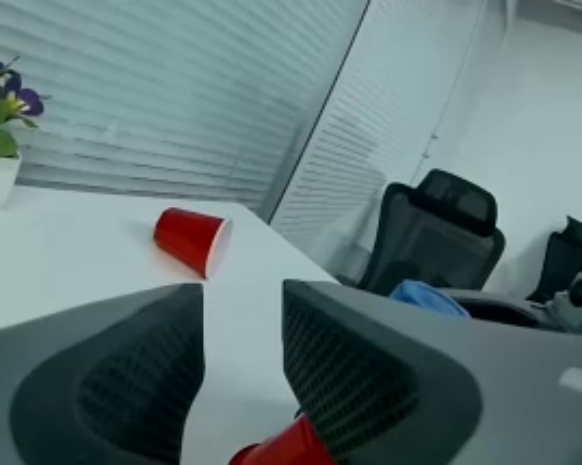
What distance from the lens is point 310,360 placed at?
104 millimetres

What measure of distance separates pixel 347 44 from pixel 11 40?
63.7 centimetres

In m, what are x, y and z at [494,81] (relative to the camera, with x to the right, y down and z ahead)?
(1.642, -1.065, 2.196)

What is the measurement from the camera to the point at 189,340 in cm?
11.1

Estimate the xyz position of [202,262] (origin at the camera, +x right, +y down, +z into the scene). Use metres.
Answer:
(-0.093, 0.035, 0.352)

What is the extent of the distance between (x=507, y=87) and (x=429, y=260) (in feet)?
6.19

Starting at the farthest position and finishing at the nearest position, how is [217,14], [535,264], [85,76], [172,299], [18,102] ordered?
[535,264]
[217,14]
[85,76]
[18,102]
[172,299]

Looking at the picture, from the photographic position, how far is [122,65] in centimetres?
33.6

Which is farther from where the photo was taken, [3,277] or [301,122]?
[301,122]

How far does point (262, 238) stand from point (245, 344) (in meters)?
0.25

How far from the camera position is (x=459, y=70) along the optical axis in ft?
4.71

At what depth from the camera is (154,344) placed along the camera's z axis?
92 mm

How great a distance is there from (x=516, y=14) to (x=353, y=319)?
10.433 ft

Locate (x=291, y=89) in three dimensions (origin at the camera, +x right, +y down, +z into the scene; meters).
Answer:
(0.005, -0.276, 0.597)

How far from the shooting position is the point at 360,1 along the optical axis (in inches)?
23.04

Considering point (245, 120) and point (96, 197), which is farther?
point (245, 120)

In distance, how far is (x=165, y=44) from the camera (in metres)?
0.36

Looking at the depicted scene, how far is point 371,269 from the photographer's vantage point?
1218mm

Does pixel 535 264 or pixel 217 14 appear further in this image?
pixel 535 264

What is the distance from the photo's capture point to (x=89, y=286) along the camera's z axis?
270 millimetres

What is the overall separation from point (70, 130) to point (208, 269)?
0.805 feet

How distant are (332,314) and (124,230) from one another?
0.35m

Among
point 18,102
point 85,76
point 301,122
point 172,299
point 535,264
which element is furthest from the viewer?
point 535,264
